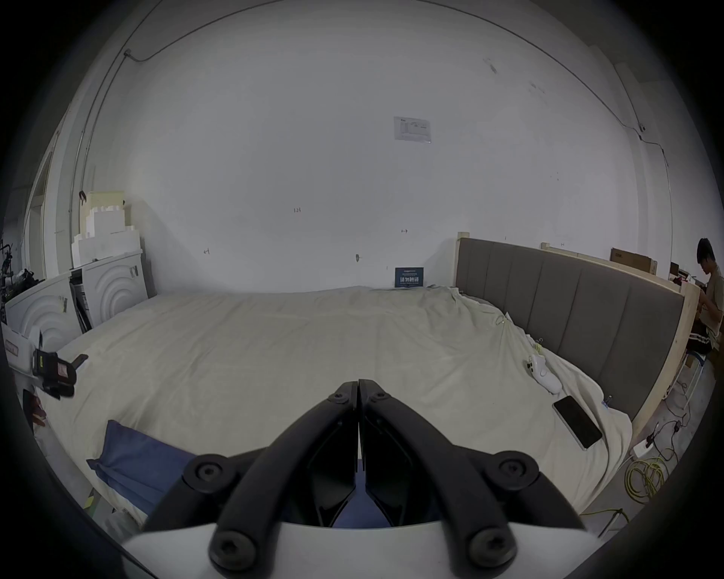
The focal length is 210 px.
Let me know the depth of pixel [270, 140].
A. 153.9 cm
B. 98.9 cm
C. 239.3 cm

B

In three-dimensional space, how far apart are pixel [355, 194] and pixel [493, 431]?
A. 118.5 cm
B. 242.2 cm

A

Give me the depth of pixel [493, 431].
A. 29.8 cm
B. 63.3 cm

A

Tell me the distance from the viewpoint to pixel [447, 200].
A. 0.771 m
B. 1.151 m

B

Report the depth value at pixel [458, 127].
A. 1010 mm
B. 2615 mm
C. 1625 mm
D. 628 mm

A

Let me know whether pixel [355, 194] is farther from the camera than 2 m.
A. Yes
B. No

B

